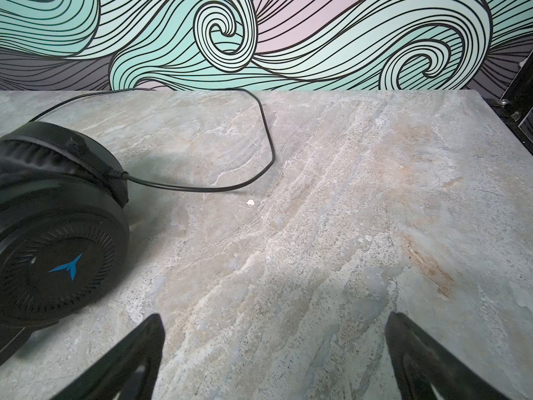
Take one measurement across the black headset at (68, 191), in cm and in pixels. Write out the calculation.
Actual size ≈ 13.5 cm
Opposite edges: (22, 126), (121, 266)
Size in the image = √((121 − 22)² + (266 − 126)²) = 171 px
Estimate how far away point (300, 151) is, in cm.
29.7
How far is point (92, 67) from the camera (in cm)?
46.8
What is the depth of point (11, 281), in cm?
13.0
